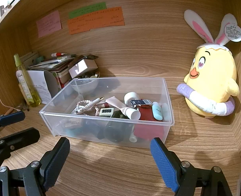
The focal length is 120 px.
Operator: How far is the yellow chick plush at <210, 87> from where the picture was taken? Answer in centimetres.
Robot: 19.5 centimetres.
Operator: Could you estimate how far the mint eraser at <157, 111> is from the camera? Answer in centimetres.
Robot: 24.7 centimetres.
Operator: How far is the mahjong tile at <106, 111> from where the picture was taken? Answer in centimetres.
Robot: 28.6 centimetres.
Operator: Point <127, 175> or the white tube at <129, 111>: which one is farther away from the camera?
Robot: The white tube at <129, 111>.
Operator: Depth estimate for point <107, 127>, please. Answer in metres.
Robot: 0.195 metres.
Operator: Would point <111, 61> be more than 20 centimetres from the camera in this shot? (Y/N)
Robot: Y.
